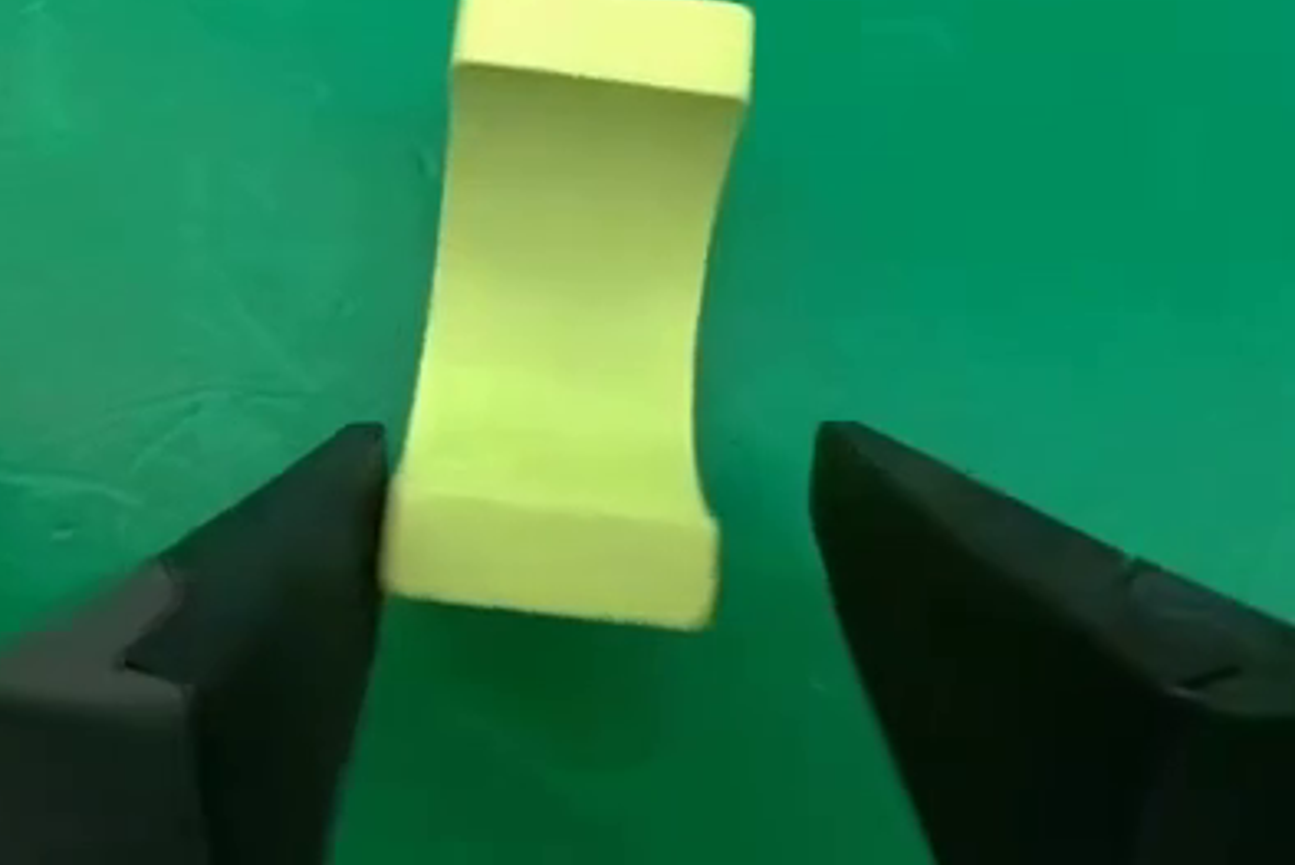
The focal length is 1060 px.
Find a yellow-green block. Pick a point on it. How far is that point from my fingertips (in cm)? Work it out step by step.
Where the fingertips would meet: at (607, 466), depth ≈ 10.9 cm
Yellow-green block: at (547, 494), depth ≈ 9.5 cm
Forward = object depth − fingertip depth = 9.5 − 10.9 = -1.4 cm
Right of the fingertips ≈ -0.7 cm
Down from the fingertips ≈ 0.0 cm
Total distance = √(forward² + right² + down²) = √((-1.4)² + (-0.7)² + 0.0²) = 1.6 cm
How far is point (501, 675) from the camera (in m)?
0.116
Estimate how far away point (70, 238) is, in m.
0.125
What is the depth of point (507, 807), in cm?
11.3
